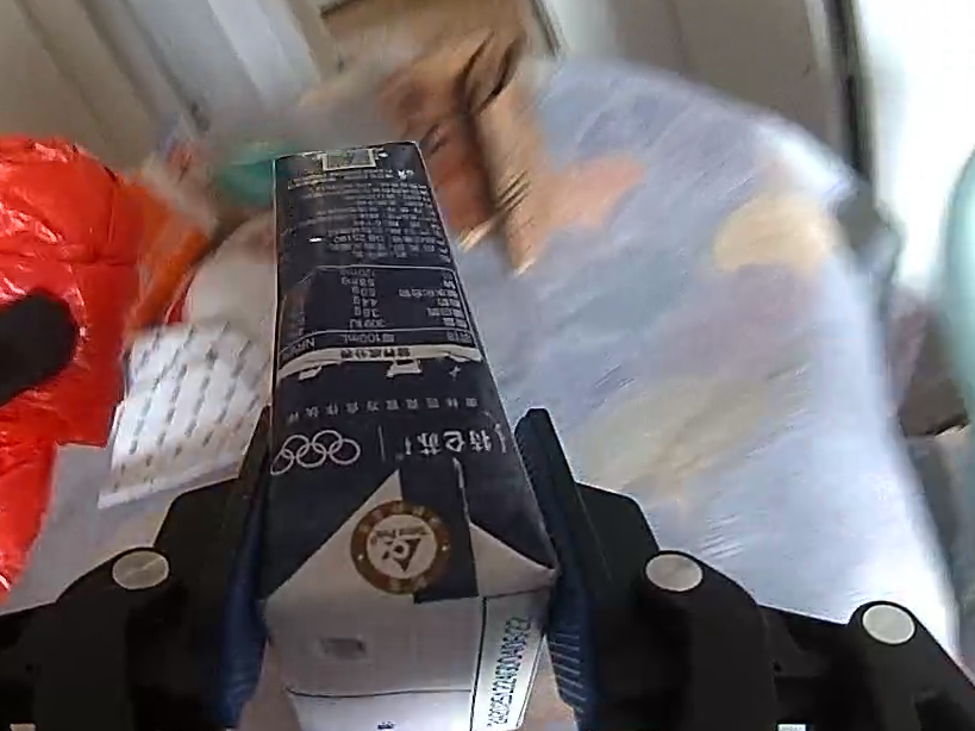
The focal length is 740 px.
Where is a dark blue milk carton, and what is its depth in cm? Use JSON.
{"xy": [375, 378], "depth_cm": 11.2}
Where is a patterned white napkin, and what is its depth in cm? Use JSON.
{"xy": [183, 399], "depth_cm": 29.3}
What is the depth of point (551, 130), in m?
0.352
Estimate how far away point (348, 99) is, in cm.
48.6
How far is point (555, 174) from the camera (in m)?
0.324
